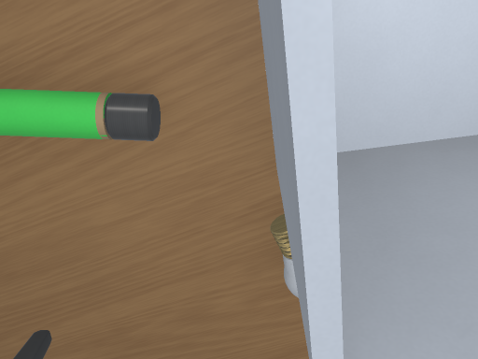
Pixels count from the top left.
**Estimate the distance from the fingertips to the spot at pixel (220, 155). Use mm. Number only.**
59

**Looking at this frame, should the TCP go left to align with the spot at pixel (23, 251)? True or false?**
true

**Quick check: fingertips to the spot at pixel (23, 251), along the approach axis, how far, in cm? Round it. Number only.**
4

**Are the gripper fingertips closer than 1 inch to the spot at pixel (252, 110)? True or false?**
false

